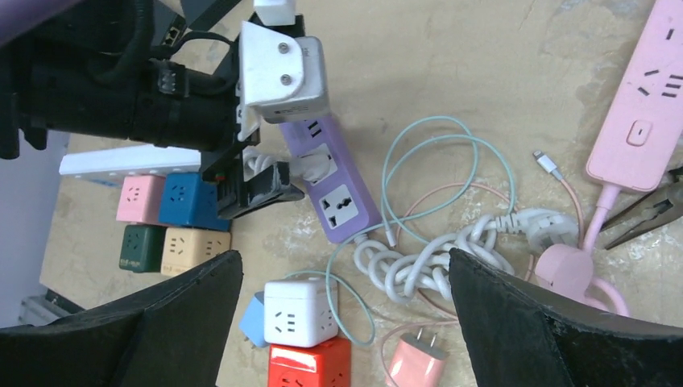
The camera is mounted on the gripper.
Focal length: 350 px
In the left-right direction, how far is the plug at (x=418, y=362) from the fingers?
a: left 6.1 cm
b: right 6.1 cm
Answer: b
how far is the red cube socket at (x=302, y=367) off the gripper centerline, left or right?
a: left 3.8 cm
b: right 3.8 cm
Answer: a
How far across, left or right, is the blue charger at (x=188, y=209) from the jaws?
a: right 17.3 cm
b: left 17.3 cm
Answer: b
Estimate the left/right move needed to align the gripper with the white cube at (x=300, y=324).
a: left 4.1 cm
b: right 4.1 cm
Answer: a
